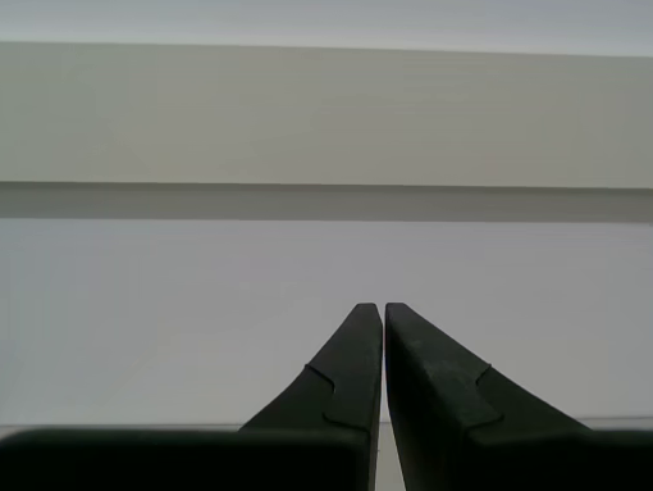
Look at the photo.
Input: Range to the spot at pixel x=356, y=324?
1. 58mm
2. 92mm
Output: 2. 92mm
Input: How far is the spot at pixel x=145, y=141 from me, looking through this camera?
1. 200mm
2. 429mm
Output: 2. 429mm
Input: Next, the distance between the spot at pixel x=356, y=324 and the spot at pixel x=542, y=39.
1. 452mm
2. 239mm
Output: 1. 452mm
Input: I'd like the distance from the camera to the spot at pixel x=542, y=39.
1. 450mm
2. 695mm
Output: 1. 450mm
Input: Can you tell how far the spot at pixel x=392, y=105 is from the camera?
1. 825mm
2. 430mm
Output: 2. 430mm
Input: What distance separates the spot at pixel x=491, y=41 from the camera?
1. 1725mm
2. 3387mm
3. 879mm
4. 448mm
Output: 4. 448mm
Input: depth from camera for the spot at pixel x=274, y=3
1. 796mm
2. 427mm
Output: 2. 427mm
